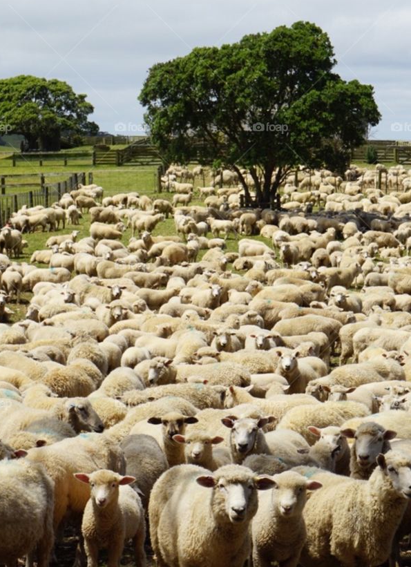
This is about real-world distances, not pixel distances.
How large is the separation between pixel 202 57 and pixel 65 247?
54.4ft

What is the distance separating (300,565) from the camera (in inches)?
366

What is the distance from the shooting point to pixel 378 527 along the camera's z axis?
8.22 metres

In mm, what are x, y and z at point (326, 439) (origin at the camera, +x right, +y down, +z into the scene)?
(1278, 1645, 10114)

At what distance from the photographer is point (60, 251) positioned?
3044 cm

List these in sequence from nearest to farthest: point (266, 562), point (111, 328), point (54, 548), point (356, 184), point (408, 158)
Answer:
point (266, 562) < point (54, 548) < point (111, 328) < point (356, 184) < point (408, 158)

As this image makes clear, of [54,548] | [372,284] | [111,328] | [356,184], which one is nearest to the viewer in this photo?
[54,548]

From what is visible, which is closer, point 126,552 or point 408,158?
point 126,552

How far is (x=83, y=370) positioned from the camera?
13727 mm

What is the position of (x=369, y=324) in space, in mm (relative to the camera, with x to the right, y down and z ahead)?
(3362, 833, 19416)

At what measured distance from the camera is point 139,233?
37.1m

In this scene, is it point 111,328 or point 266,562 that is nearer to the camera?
point 266,562

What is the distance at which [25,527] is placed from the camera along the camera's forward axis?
7.86 m

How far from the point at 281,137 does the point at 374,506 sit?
3402 cm

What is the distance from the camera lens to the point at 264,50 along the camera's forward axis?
1647 inches

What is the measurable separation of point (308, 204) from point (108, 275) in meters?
20.2

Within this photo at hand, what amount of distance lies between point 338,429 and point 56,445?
2.98m

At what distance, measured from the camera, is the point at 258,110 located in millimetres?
42137

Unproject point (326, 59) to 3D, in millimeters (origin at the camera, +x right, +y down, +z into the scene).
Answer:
(5427, -10055, 42083)

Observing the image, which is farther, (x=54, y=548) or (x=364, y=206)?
(x=364, y=206)

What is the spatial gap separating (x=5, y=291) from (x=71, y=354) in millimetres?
9923

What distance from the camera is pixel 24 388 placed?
13356mm

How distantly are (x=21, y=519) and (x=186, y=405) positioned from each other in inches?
152
